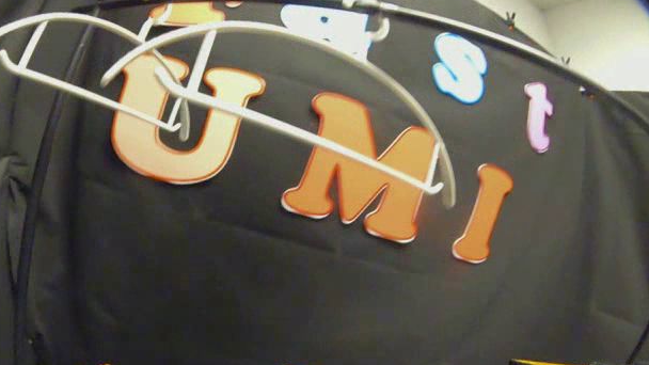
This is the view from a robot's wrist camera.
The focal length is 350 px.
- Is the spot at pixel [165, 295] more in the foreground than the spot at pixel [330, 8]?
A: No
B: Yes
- A
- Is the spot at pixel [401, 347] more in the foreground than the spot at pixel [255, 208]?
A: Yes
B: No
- B
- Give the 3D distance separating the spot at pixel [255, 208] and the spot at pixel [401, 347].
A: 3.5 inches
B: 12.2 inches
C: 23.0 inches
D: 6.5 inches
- C
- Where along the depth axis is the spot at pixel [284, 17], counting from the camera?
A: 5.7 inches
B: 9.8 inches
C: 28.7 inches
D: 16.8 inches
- C
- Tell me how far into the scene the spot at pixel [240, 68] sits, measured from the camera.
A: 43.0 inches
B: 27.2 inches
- B
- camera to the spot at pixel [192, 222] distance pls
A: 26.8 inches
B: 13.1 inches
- A
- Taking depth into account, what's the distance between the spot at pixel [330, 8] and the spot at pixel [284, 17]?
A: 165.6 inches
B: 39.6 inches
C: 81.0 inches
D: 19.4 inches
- D
